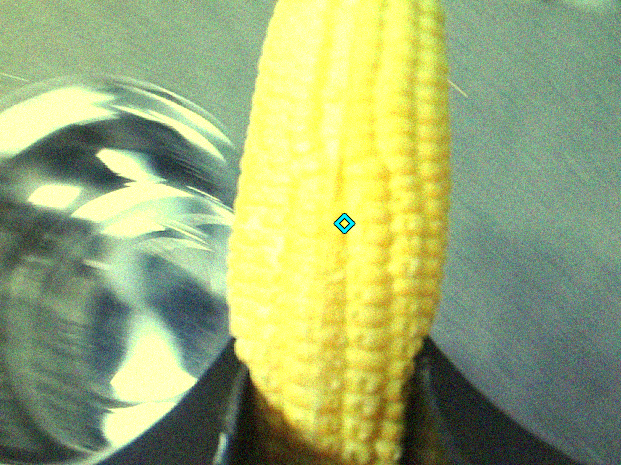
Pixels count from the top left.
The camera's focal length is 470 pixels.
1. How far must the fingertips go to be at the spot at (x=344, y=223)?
approximately 0.050 m
